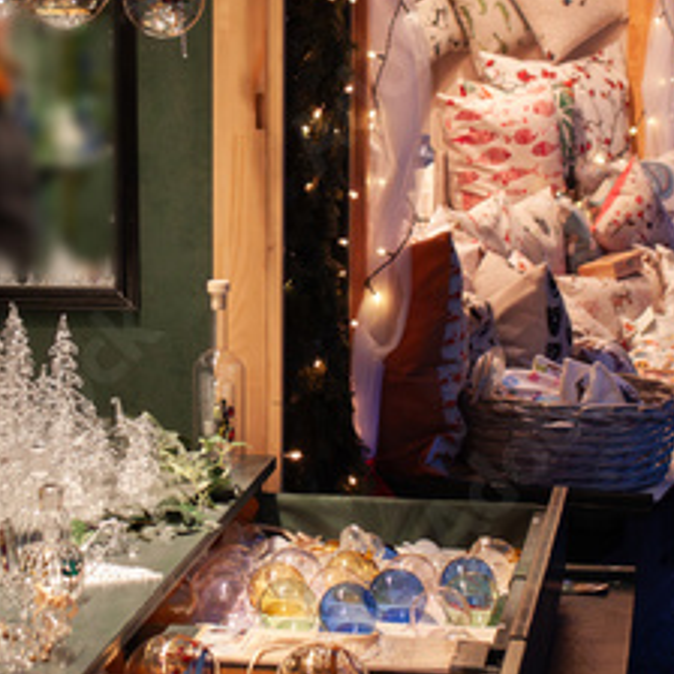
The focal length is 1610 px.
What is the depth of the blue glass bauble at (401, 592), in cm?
268.6
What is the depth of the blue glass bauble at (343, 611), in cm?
256.4
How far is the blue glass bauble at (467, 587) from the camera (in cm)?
277.9
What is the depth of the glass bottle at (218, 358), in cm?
344.1
